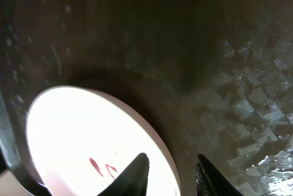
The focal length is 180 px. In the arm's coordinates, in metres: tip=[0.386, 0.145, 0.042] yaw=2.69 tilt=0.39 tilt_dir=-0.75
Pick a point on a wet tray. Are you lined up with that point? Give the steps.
Wet tray: pixel (259, 82)
Going straight down, the gripper lands at: (193, 124)
Error right in the picture ~ 0.041 m
Error up in the picture ~ 0.038 m
Picture right, in the arm's axes = (cos(yaw), sin(yaw)) = (cos(2.69), sin(2.69)) = (-0.900, 0.436)
Picture up, in the arm's axes = (-sin(yaw), cos(yaw)) = (-0.436, -0.900)
Move = error right * picture right + error up * picture up = 0.041 * (-0.900, 0.436) + 0.038 * (-0.436, -0.900) = (-0.053, -0.016) m
Target = tip + move = (0.386, 0.145) + (-0.053, -0.016) = (0.333, 0.129) m
Distance to move = sqrt((-0.053)**2 + (-0.016)**2) = 0.055 m
Lined up (within 0.02 m)? 0.055 >= 0.02, so no
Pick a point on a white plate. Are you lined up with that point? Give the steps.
White plate: pixel (80, 142)
Going straight down, the gripper lands at: (193, 124)
Error right in the picture ~ -0.134 m
Error up in the picture ~ -0.052 m
Picture right, in the arm's axes = (cos(yaw), sin(yaw)) = (cos(2.69), sin(2.69)) = (-0.900, 0.436)
Picture up, in the arm's axes = (-sin(yaw), cos(yaw)) = (-0.436, -0.900)
Move = error right * picture right + error up * picture up = -0.134 * (-0.900, 0.436) + (-0.052) * (-0.436, -0.900) = (0.143, -0.012) m
Target = tip + move = (0.386, 0.145) + (0.143, -0.012) = (0.529, 0.133) m
Distance to move = sqrt(0.143**2 + (-0.012)**2) = 0.144 m
Lined up (within 0.02 m)? 0.144 >= 0.02, so no
